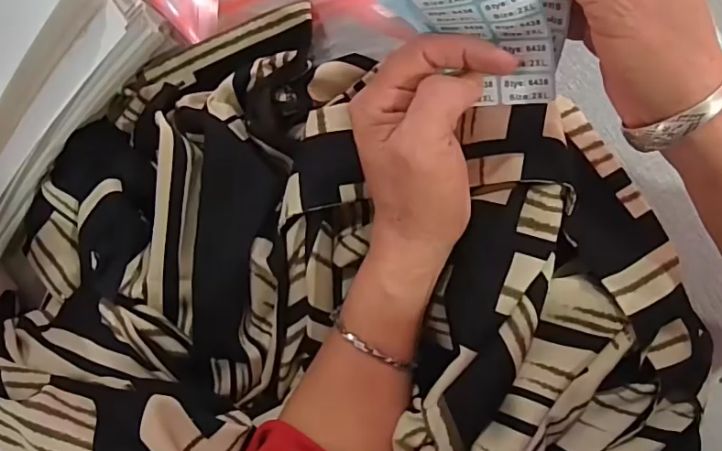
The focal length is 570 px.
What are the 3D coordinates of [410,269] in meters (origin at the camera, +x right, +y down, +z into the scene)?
(0.024, 0.022, 0.278)

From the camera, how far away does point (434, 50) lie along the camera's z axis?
9.98 inches

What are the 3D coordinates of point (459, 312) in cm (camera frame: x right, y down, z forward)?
(5.2, 4.6, 29.4)

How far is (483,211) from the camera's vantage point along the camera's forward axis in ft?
0.987

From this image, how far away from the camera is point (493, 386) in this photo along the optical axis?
0.936 feet

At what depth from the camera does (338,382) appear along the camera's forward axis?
29.3 centimetres

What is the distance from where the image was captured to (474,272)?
0.293 meters

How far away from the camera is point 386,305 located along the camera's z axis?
0.927 feet

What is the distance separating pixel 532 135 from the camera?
0.296 meters

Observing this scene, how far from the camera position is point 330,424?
0.291 metres

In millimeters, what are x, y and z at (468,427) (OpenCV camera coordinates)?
(55, 107, 283)

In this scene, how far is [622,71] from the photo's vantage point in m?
0.211
